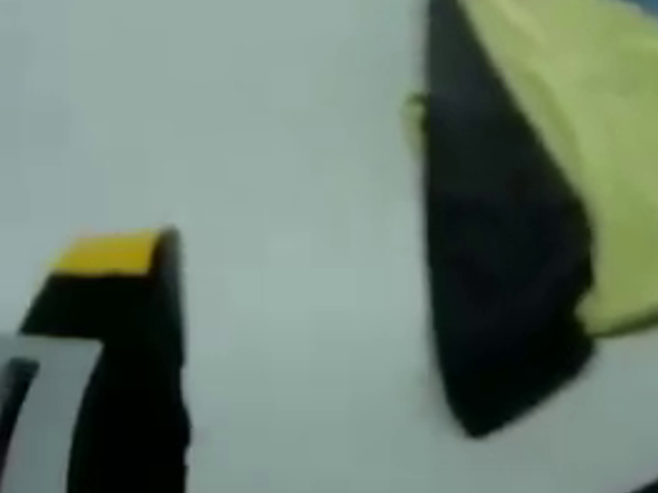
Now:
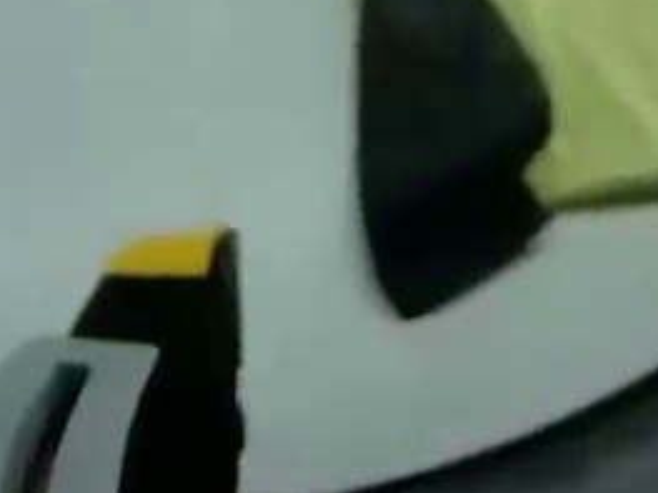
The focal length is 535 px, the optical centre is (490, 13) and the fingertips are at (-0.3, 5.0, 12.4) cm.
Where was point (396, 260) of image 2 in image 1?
[464, 390]
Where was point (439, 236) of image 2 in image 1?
[500, 369]
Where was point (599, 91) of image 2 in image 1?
[640, 219]
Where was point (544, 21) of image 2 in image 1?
[588, 153]
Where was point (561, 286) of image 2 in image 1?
[611, 400]
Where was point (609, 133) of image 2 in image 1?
[650, 261]
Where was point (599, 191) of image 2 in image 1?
[642, 315]
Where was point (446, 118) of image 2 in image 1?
[502, 269]
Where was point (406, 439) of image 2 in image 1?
out of view
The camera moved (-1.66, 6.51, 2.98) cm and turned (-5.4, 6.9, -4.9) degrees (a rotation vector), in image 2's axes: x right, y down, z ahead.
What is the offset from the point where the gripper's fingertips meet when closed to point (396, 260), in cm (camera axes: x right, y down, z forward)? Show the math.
Same point in image 1: (464, 390)
Lens distortion: too large to triangulate
Depth ≈ 19.8 cm
Right of the camera ≈ -3.8 cm
Down from the camera ≈ 10.0 cm
From the fingertips = (right, down, depth) - fingertips = (-3.8, 10.0, 19.8) - (-0.3, 5.0, 12.4) = (-3.5, 5.0, 7.4) cm
If I closed now, would that point be between the fingertips? no
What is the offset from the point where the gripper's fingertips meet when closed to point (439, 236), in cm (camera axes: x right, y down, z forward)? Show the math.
Same point in image 1: (500, 369)
Lens distortion: too large to triangulate
Depth ≈ 21.4 cm
Right of the camera ≈ -2.2 cm
Down from the camera ≈ 9.5 cm
From the fingertips = (right, down, depth) - fingertips = (-2.2, 9.5, 21.4) - (-0.3, 5.0, 12.4) = (-1.9, 4.5, 9.0) cm
If I closed now, would that point be between the fingertips? no
